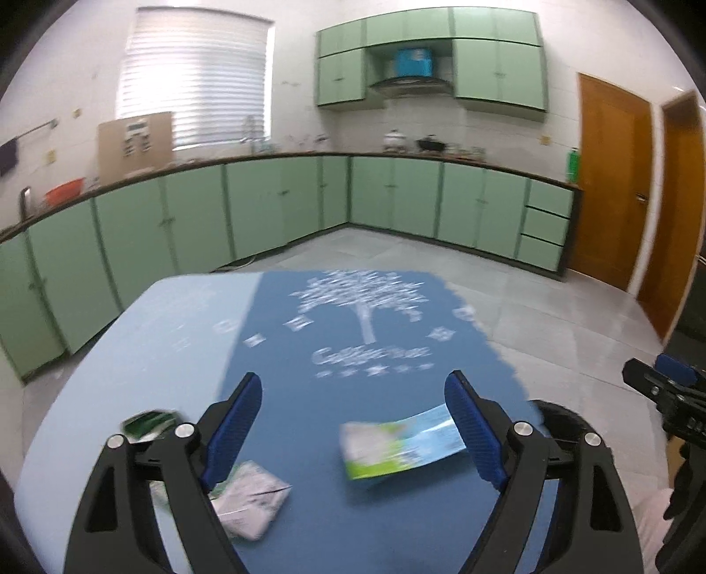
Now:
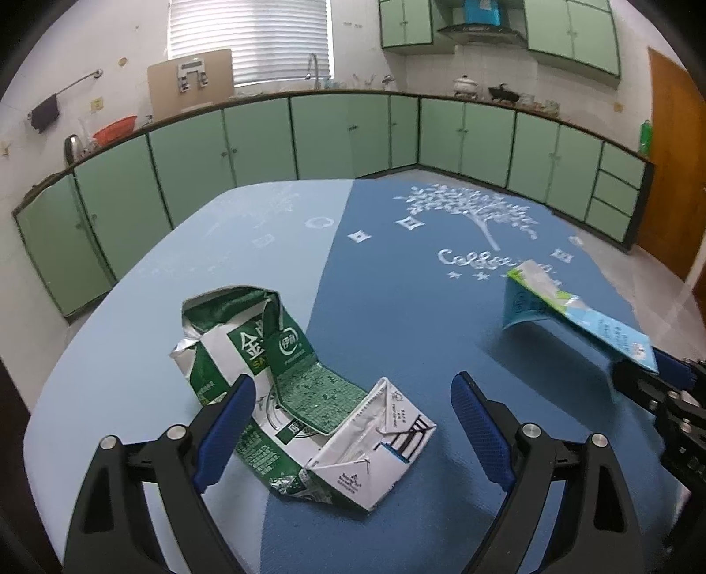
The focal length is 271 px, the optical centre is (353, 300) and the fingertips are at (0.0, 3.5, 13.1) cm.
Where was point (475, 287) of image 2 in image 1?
[340, 386]
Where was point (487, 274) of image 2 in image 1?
[355, 370]
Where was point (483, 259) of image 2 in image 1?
[357, 354]
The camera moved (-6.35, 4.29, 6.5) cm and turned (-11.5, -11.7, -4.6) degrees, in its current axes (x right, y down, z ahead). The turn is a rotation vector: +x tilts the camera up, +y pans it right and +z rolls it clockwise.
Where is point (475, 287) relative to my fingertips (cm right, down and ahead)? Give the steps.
Same point in image 1: (340, 386)
Lens distortion: too large to triangulate
Depth by eye ~ 20.8 cm
Right of the camera ~ 10.1 cm
Down from the camera ~ -1.1 cm
From the fingertips = (right, down, depth) - fingertips = (10.1, -1.1, 20.8) - (0.0, 3.5, 13.1) = (10.1, -4.6, 7.7) cm
Between the fingers? no
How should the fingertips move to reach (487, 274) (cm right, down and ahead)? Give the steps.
Same point in image 1: (355, 370)
Lens distortion: too large to triangulate
Depth by eye ~ 22.0 cm
Right of the camera ~ 11.9 cm
Down from the camera ~ -2.3 cm
From the fingertips = (right, down, depth) - fingertips = (11.9, -2.3, 22.0) - (0.0, 3.5, 13.1) = (11.9, -5.8, 8.9) cm
Between the fingers? no
